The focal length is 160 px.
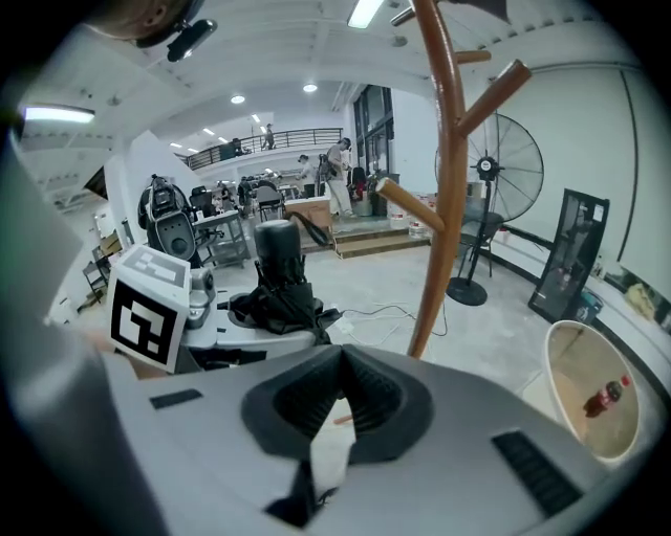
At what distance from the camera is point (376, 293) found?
53.99 inches

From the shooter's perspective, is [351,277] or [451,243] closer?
[451,243]

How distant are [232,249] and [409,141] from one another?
4016 mm

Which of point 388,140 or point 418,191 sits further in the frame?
point 388,140

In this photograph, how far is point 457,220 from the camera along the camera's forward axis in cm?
15.5

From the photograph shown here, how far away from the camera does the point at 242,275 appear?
1.862m

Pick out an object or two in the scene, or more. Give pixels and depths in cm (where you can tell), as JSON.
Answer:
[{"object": "standing fan", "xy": [488, 174]}, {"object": "umbrella", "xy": [276, 276], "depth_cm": 13.5}]

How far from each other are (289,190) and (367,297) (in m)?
3.376

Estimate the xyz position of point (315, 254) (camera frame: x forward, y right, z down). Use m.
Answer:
(2.250, -0.369, -0.152)

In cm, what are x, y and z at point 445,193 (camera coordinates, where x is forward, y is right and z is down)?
(14.7, 11.7, -8.1)

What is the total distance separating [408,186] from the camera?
321.4 centimetres

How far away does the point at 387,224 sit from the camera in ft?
8.710

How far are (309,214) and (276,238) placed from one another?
203.4cm

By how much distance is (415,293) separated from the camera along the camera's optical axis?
1309 millimetres

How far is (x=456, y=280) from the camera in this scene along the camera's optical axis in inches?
52.46

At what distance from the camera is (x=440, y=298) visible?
0.206 metres

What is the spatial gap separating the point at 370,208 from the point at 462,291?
2494 mm

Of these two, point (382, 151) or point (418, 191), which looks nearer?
point (418, 191)
